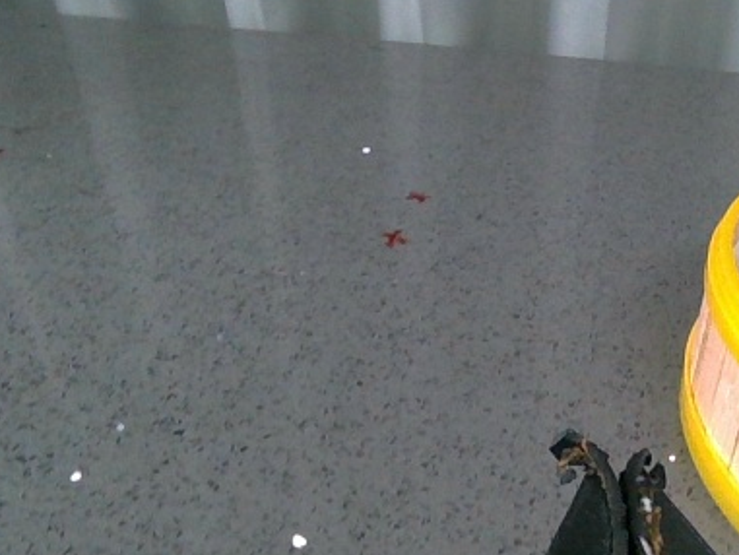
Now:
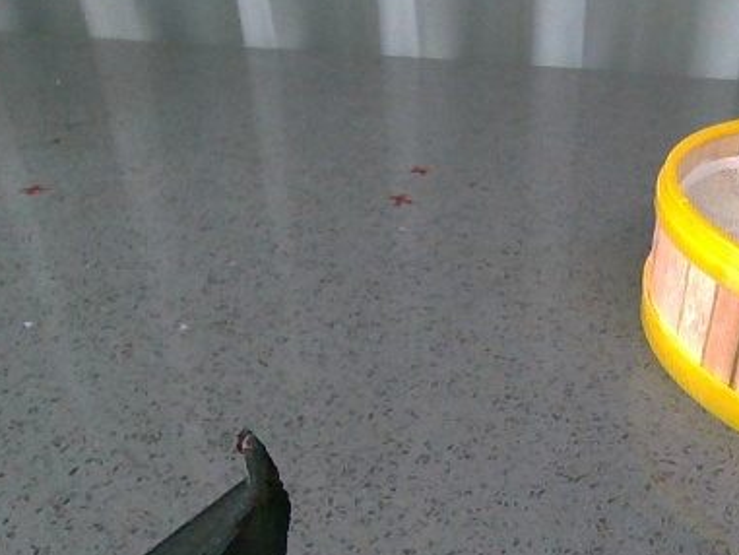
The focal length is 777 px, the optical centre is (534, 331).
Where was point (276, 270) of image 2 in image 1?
[240, 340]
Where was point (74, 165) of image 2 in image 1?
[18, 186]
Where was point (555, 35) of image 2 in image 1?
[575, 23]
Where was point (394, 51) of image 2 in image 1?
[395, 35]
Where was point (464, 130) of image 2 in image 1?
[470, 141]
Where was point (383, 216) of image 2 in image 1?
[371, 261]
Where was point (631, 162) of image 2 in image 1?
[661, 186]
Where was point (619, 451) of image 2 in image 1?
out of view
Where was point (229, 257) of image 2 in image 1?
[186, 319]
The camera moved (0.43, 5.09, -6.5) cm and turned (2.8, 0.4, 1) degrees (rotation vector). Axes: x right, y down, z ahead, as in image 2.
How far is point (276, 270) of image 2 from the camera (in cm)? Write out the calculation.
Same point in image 1: (240, 340)
Lens distortion: small
Without the rotation = (240, 340) rotated by (-2.8, -0.4, -1) degrees = (234, 383)
Parallax in y = 383 - 270 = 113 px
Pixels from centre = 383 - 331 = 52 px
Depth = (focal length · move down - pixels from centre · move ahead) / parallax = (777 · 5.09 - 52 · (-6.5)) / 113 = (3954.93 - (-338)) / 113 = 4292.93 / 113 = 38.0 cm
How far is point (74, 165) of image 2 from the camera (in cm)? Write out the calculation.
Same point in image 1: (18, 186)
Lens distortion: small
Without the rotation = (18, 186) rotated by (-2.8, -0.4, -1) degrees = (12, 233)
Parallax in y = 233 - 165 = 68 px
Pixels from centre = 233 - 331 = -98 px
Depth = (focal length · move down - pixels from centre · move ahead) / parallax = (777 · 5.09 - (-98) · (-6.5)) / 68 = (3954.93 - 637) / 68 = 3317.93 / 68 = 48.8 cm
